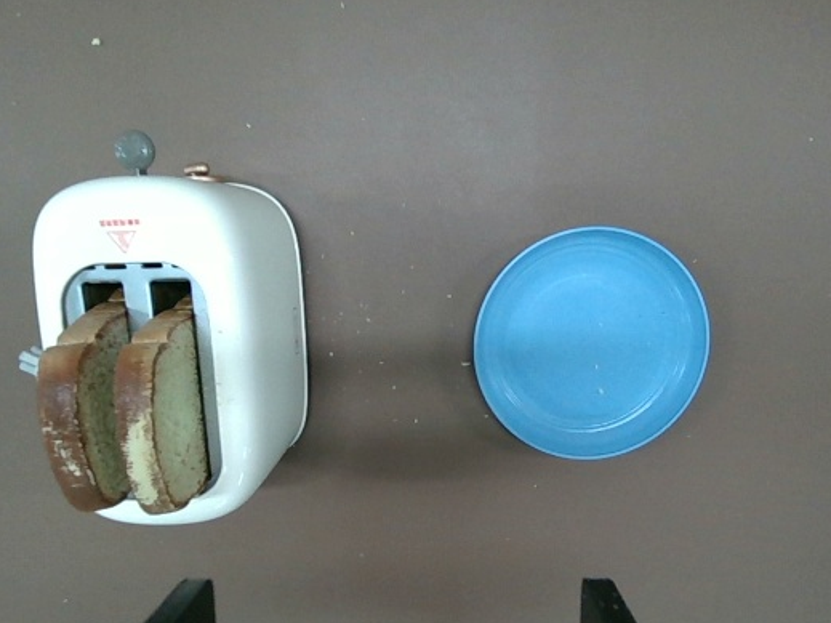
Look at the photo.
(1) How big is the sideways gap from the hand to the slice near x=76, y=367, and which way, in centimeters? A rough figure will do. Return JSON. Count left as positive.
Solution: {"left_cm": 18}
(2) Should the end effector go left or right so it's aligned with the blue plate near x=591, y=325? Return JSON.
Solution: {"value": "right"}
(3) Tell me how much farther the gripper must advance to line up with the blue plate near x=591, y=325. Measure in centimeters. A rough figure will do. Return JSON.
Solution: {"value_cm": 38}
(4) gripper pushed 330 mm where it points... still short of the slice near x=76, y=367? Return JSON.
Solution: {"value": false}
